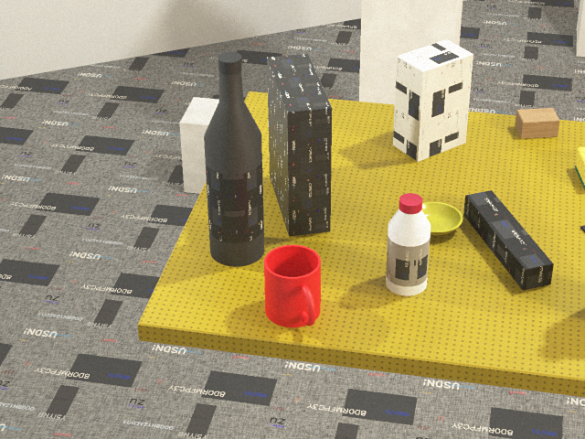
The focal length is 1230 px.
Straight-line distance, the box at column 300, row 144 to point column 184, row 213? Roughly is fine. Approx. 1.8 metres
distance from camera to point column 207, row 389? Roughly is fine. Approx. 2.8 metres
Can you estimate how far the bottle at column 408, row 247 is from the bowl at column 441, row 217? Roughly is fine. Approx. 0.2 metres
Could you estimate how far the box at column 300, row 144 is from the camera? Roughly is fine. Approx. 1.7 metres
